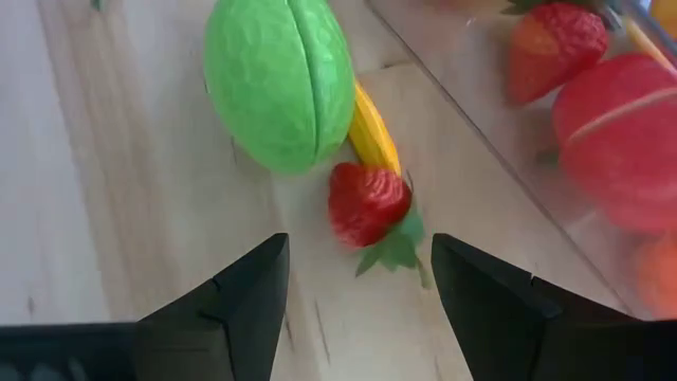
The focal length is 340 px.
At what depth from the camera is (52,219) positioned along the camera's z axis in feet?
0.434

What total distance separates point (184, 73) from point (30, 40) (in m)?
0.063

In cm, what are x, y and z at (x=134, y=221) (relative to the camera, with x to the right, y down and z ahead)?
(-7.9, 1.3, 13.4)

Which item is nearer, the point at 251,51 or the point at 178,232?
the point at 251,51

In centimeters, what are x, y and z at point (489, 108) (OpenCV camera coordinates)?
(6.6, -3.5, 15.0)

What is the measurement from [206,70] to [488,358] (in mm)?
112

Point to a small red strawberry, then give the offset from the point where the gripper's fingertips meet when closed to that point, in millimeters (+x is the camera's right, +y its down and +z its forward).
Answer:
(368, 203), offset (0, -14, 4)

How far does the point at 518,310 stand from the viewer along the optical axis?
0.224 ft

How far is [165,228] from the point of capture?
0.135 metres

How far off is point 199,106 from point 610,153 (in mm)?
153

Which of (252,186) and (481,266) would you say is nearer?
(481,266)

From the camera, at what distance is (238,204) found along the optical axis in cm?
13.8

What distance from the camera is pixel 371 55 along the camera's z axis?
0.149 meters

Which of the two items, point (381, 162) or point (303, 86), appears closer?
point (303, 86)

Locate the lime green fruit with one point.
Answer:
[281, 82]

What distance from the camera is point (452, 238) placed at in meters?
0.104

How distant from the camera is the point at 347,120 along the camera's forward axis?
0.115m

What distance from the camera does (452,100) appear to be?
14.9 centimetres
